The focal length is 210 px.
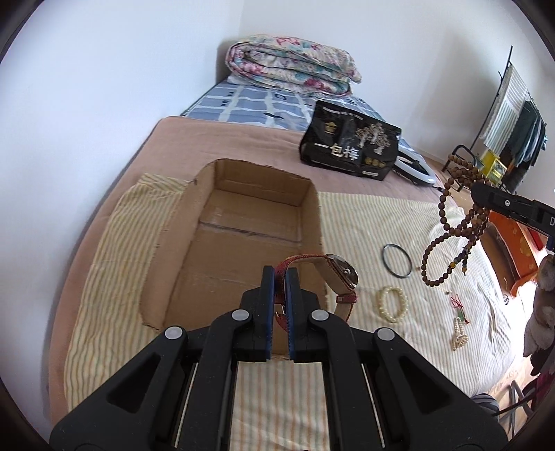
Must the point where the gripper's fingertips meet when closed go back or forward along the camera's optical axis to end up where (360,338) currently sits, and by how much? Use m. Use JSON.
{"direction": "back", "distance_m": 0.063}

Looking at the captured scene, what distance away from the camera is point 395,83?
1.329 metres

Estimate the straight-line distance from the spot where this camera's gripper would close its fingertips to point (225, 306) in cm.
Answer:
13.3

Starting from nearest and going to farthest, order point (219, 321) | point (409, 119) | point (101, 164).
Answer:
point (219, 321) < point (101, 164) < point (409, 119)

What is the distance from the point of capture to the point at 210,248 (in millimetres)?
278

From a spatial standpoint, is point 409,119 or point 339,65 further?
point 409,119

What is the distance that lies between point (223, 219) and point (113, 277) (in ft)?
0.614

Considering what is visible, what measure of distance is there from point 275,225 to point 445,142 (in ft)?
7.879

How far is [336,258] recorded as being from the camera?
0.139 m

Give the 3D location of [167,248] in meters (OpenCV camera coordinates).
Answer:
(-0.123, 0.033, 0.213)

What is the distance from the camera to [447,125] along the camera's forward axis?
1521mm

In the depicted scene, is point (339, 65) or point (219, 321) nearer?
point (219, 321)

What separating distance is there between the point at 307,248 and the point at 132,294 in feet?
0.784

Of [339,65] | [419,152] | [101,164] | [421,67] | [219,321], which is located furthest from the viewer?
[419,152]

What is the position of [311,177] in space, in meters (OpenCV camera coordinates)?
(0.072, -0.091, 0.455)

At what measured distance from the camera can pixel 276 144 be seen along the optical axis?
52.5 centimetres

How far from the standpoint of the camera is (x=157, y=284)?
0.189 metres

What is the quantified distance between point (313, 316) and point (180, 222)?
0.715 feet

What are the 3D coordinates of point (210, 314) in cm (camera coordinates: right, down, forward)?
(-7.7, 10.7, 21.7)

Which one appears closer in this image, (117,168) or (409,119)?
(117,168)

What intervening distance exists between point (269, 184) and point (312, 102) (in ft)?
2.673

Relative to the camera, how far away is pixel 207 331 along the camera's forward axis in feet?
0.231

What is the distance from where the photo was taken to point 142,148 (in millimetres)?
406

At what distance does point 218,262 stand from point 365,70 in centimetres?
176.1

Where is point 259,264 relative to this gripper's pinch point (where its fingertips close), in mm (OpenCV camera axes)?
(-24, 25, 147)

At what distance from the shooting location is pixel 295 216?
351mm

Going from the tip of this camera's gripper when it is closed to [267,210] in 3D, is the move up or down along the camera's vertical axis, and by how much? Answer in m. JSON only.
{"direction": "up", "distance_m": 0.049}
